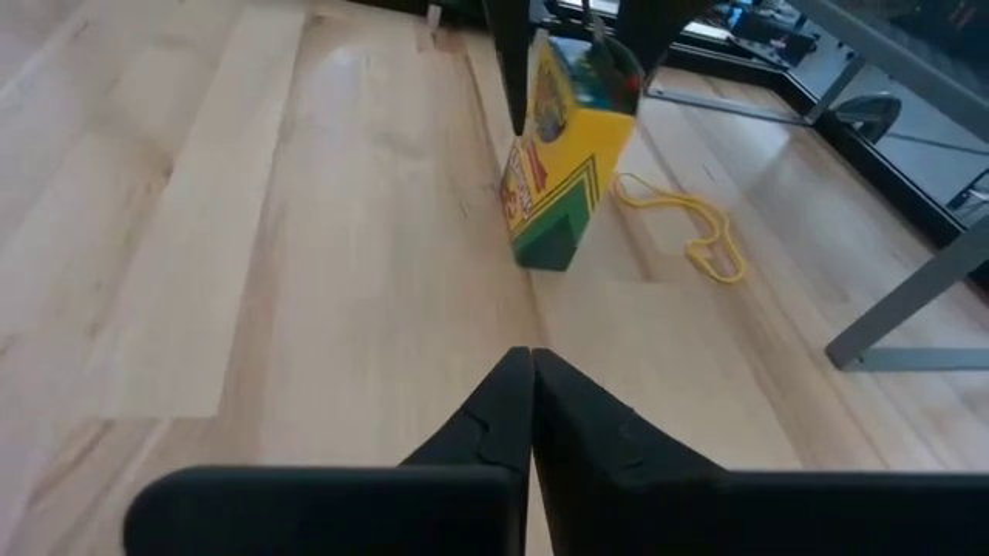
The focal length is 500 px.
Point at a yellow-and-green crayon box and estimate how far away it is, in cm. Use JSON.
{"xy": [567, 147], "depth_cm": 21.9}
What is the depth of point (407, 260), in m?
0.255
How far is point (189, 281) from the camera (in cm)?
21.4
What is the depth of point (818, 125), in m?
0.539
